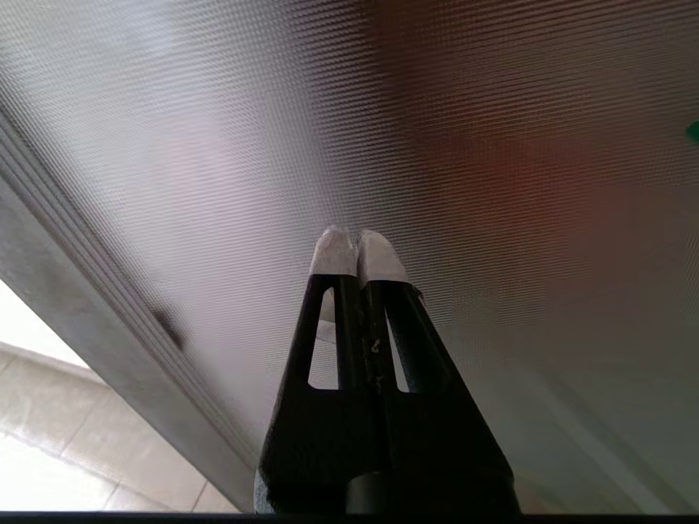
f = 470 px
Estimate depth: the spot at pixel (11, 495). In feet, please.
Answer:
4.9 ft
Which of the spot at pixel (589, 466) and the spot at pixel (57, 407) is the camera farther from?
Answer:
The spot at pixel (57, 407)
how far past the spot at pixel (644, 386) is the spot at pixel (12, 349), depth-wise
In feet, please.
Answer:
4.9 ft
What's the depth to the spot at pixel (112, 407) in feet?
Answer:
5.5 ft
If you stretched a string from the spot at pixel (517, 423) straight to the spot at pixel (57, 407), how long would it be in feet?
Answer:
5.9 ft
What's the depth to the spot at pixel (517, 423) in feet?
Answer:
1.8 ft
